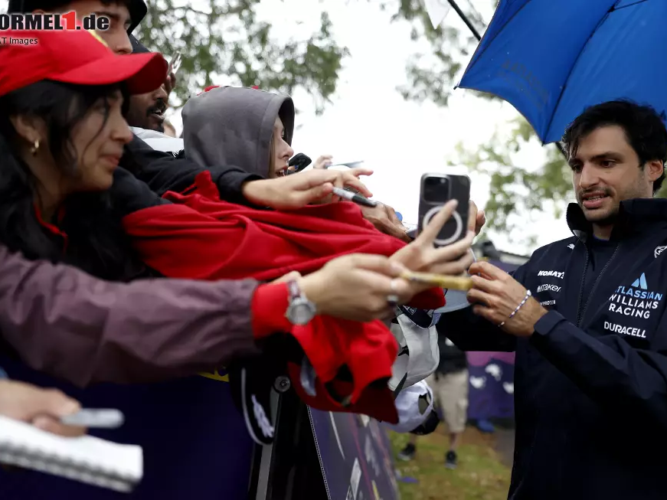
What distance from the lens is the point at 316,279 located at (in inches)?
54.7

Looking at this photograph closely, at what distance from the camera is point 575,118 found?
3.04 m

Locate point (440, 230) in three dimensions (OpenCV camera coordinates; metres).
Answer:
(0.22, -0.04, 1.49)

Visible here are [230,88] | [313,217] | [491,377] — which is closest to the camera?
[313,217]

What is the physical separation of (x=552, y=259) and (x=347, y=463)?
122 cm

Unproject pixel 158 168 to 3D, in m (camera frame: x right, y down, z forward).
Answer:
(-0.49, -0.23, 2.01)

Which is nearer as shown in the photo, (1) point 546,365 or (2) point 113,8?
(2) point 113,8

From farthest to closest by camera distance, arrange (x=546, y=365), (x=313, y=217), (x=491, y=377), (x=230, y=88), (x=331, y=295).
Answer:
(x=491, y=377) > (x=546, y=365) > (x=230, y=88) > (x=313, y=217) > (x=331, y=295)

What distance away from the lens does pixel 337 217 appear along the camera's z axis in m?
1.80

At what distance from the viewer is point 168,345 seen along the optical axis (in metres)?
1.35

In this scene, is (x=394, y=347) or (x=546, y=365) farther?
(x=546, y=365)

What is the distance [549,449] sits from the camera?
8.17 feet

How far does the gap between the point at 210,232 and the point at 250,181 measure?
225 mm

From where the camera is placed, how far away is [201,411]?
1963 millimetres

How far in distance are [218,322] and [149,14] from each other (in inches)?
332

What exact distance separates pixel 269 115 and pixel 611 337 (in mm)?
1346

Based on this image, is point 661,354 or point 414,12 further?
point 414,12

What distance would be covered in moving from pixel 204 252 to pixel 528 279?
1.65 m

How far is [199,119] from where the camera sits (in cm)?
207

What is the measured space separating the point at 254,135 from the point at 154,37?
7666mm

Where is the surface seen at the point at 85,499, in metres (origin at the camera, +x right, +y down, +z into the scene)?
(-0.59, 0.59, 1.69)

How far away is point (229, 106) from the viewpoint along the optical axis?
6.66ft

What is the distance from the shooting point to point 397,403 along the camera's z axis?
2582mm
